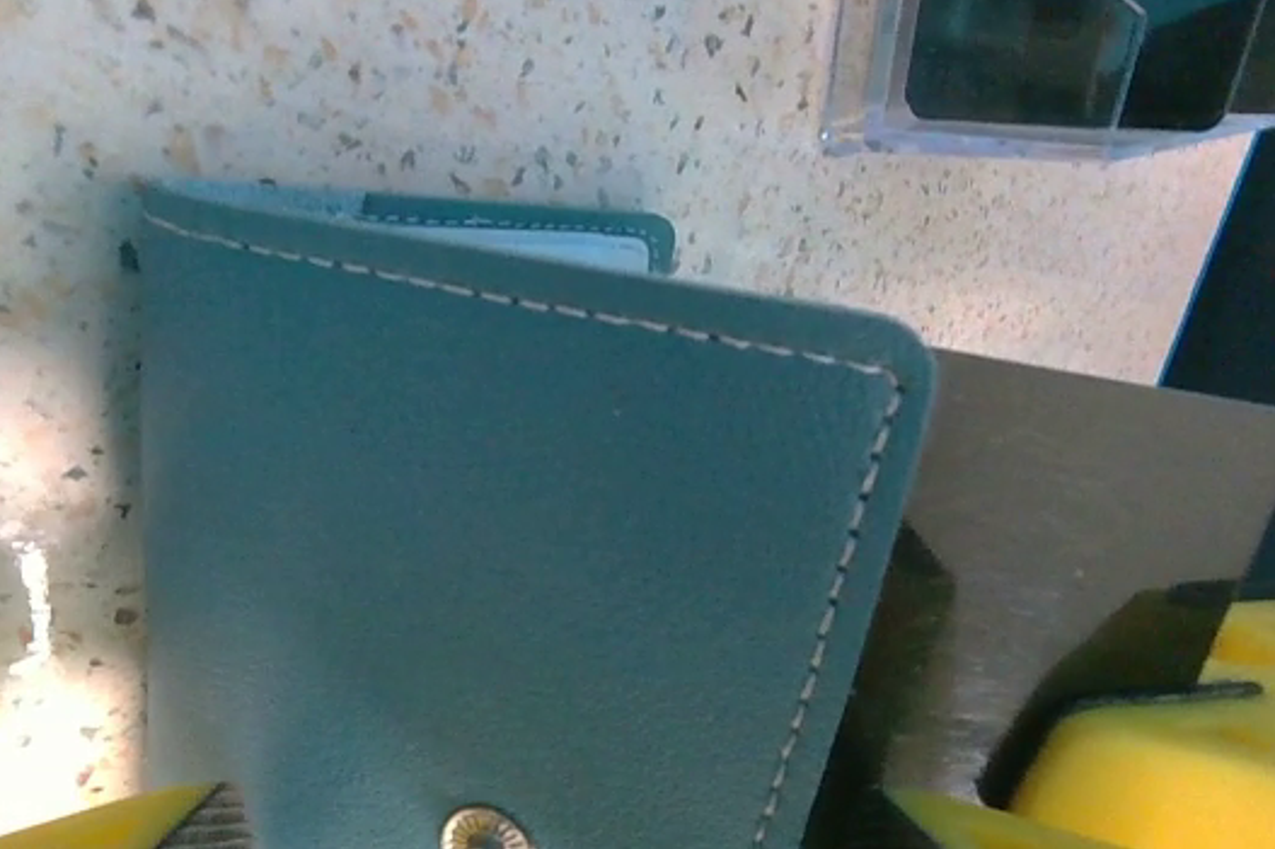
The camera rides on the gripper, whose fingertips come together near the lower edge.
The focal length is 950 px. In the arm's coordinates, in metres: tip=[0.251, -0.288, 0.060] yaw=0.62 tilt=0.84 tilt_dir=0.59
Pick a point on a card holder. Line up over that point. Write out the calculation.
Card holder: at (489, 588)
Spot straight below the gripper: (547, 835)
Offset right in the image ≈ -0.005 m
Offset up in the image ≈ 0.032 m
Image right, in the arm's axes = (cos(yaw), sin(yaw)) = (cos(0.62), sin(0.62)) = (0.814, 0.581)
Image up, in the arm's axes = (-sin(yaw), cos(yaw)) = (-0.581, 0.814)
Move = offset right × image right + offset up × image up = -0.005 × (0.814, 0.581) + 0.032 × (-0.581, 0.814) = (-0.023, 0.023) m
New position = tip + move = (0.251, -0.288) + (-0.023, 0.023) = (0.228, -0.265) m
Length of the move = √((-0.023)² + 0.023²) = 0.033 m
Already lined up (within 0.02 m)? 0.033 ≥ 0.02, so no
